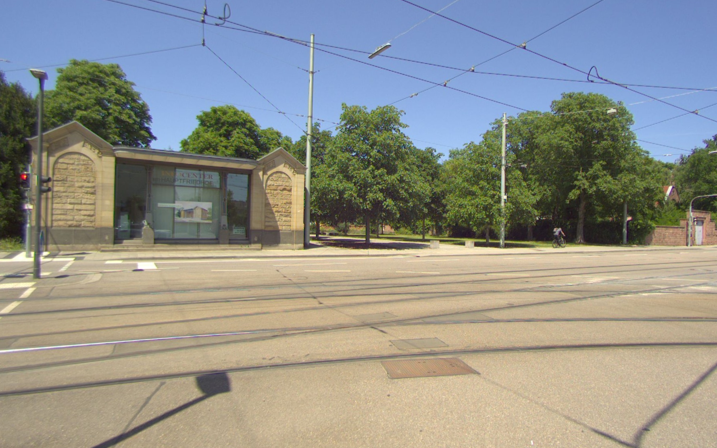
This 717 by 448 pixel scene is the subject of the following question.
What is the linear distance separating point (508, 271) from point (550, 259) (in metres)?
6.76

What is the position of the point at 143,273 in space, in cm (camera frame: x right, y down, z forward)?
(-557, 123, 1043)

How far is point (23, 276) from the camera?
9.51 m

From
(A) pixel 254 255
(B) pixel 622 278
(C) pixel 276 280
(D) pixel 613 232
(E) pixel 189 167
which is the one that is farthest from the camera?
(D) pixel 613 232

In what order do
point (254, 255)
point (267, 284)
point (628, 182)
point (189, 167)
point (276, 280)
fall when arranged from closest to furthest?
point (267, 284), point (276, 280), point (254, 255), point (189, 167), point (628, 182)

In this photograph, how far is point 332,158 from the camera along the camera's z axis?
25864 millimetres

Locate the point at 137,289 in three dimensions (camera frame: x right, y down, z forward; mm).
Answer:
(-4603, 1309, 8404)

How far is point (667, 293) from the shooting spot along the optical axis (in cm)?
913

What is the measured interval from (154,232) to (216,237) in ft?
9.37

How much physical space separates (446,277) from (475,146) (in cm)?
2304

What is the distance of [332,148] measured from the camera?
26.5 meters

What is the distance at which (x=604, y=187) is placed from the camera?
33772mm

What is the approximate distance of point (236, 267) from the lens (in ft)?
40.7

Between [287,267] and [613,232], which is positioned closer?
[287,267]

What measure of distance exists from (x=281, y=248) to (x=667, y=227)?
4321 cm

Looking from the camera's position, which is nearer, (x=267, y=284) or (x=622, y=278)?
(x=267, y=284)

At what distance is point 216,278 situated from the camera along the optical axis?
10.1 m

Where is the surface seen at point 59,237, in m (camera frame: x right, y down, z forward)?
(-12.71, 0.55, 17.17)

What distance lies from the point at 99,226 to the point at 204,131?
66.7ft

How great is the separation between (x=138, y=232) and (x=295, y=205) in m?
7.76

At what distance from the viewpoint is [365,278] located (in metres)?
10.8

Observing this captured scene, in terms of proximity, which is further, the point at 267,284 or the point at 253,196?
the point at 253,196

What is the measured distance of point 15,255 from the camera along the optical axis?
15.0 m
